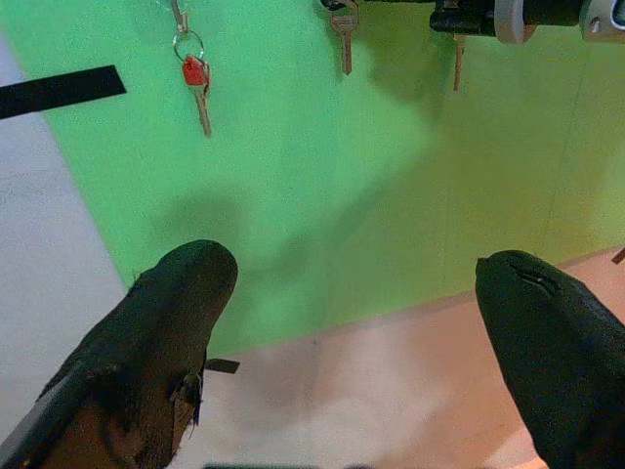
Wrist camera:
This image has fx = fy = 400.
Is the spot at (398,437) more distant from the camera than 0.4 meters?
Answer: yes
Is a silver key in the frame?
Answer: yes
